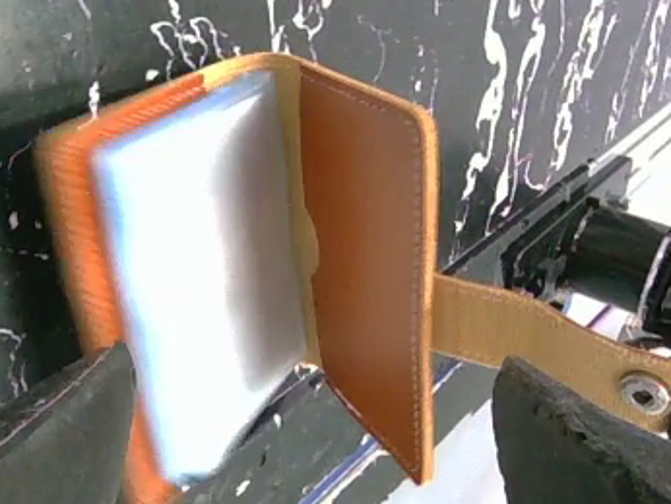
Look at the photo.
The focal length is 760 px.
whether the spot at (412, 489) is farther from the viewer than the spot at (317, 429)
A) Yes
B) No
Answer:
A
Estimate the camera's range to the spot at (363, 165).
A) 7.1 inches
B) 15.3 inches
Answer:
A
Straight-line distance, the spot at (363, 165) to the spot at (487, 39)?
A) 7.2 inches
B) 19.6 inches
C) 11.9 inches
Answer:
A
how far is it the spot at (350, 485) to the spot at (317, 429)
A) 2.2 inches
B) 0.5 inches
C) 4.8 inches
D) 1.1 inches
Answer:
A
